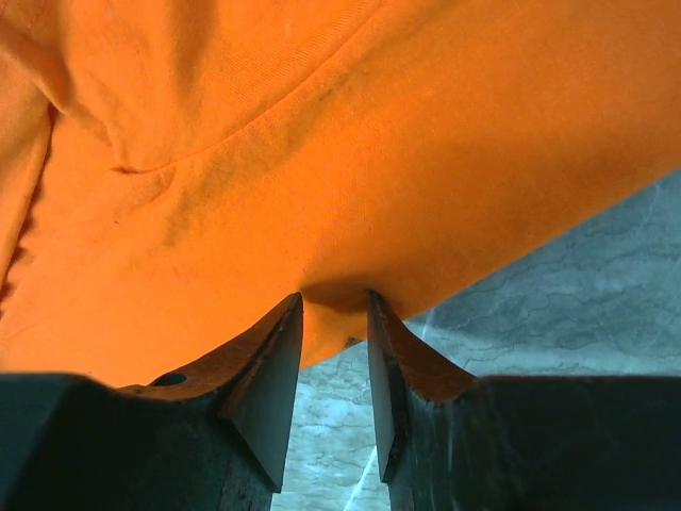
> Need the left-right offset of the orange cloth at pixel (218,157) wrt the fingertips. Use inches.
1.4 to the left
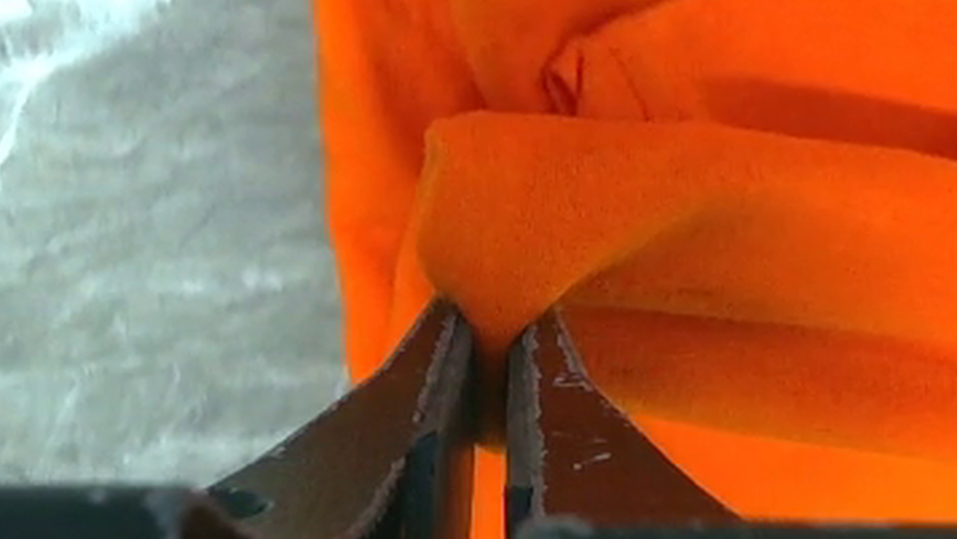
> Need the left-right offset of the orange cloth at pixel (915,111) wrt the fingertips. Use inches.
3.0 to the right
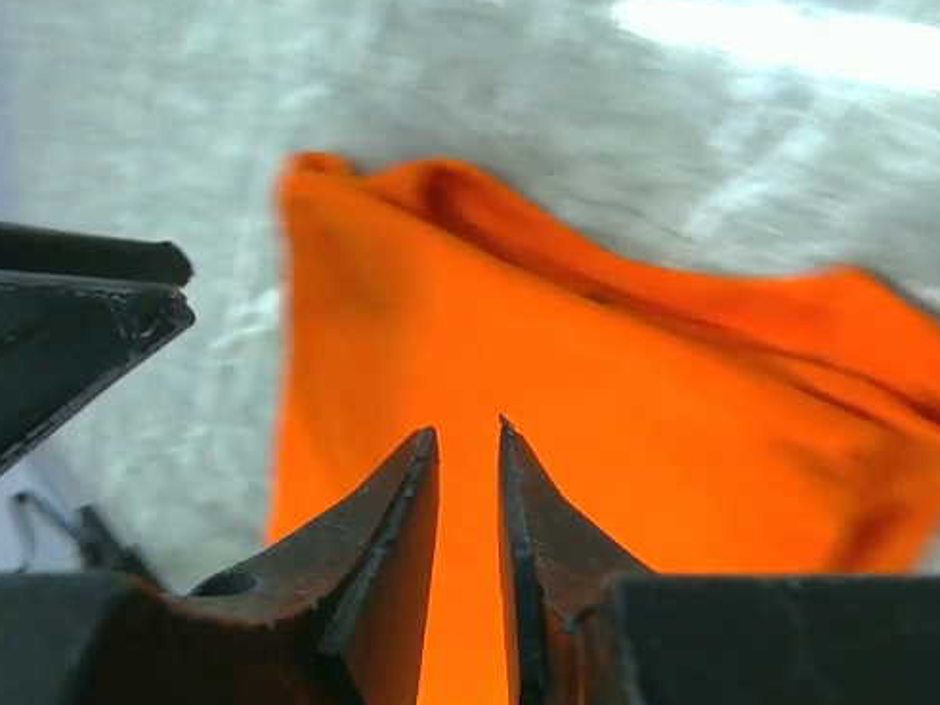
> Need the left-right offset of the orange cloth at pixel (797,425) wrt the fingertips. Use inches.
3.0 to the right
